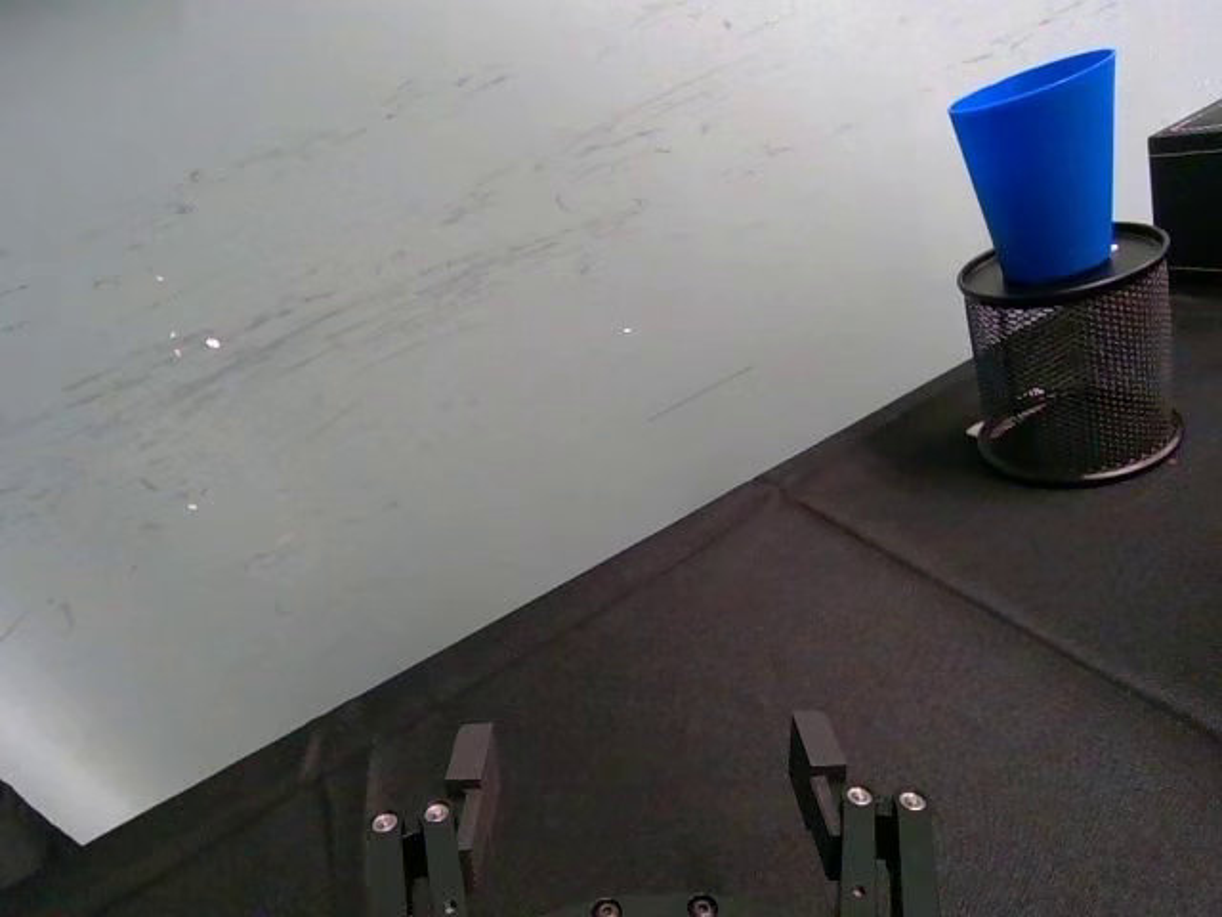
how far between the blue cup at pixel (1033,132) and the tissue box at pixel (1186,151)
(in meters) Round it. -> Roughly 0.24 m.
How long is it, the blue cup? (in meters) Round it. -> Approximately 0.09 m.
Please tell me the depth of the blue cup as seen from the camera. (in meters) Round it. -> Somewhere near 0.30 m.
